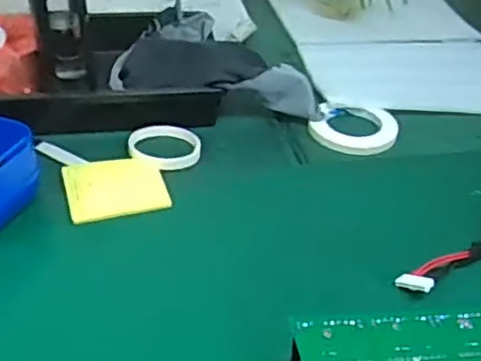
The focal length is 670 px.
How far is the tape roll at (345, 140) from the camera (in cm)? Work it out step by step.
Edges: (307, 126), (398, 134)
True size ≈ 12.3 cm
Size in pixels = √((398 − 307)² + (134 − 126)²) = 91 px
Depth = focal length × true size / size in pixels = 670 × 12.3 / 91 = 90.6 cm
